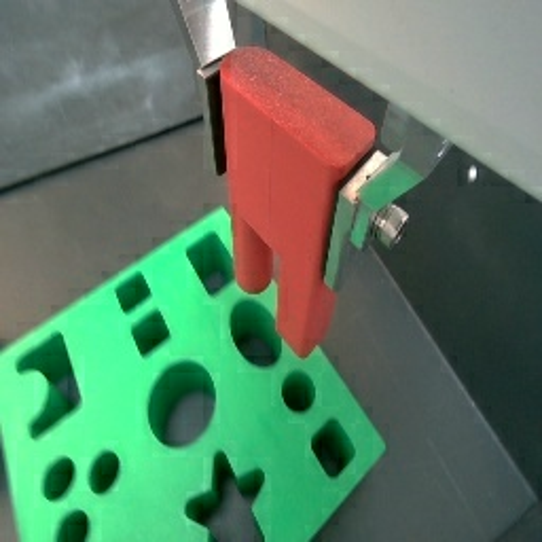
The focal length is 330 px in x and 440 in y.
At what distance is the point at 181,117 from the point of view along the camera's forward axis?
1.605 feet

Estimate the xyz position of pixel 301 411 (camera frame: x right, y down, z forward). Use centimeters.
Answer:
(3.4, 9.6, 30.0)

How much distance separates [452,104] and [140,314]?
275mm

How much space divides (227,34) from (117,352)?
21.7 centimetres

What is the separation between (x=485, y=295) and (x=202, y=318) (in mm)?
244

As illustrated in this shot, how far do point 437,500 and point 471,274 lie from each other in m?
0.146

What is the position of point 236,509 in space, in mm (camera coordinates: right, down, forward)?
(-23, 145, 266)

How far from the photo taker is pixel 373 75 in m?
0.075

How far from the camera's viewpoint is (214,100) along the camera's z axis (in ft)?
0.455

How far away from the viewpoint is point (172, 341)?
0.280m

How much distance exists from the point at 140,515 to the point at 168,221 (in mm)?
257

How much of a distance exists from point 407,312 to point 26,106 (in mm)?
512

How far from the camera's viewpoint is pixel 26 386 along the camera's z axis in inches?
10.32

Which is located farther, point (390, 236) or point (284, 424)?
point (284, 424)

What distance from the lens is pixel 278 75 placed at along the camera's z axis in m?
0.124

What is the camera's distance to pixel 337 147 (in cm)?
10.4

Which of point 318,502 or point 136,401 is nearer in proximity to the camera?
point 318,502

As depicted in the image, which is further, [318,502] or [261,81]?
[318,502]

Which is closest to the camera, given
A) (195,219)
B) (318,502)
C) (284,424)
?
(318,502)

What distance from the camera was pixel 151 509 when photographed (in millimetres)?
223

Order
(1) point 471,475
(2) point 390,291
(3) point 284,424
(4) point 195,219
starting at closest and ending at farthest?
(3) point 284,424 < (1) point 471,475 < (2) point 390,291 < (4) point 195,219

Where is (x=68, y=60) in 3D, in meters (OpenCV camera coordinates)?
(-0.264, -0.213, 0.441)

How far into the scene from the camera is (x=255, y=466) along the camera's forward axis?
23.5cm
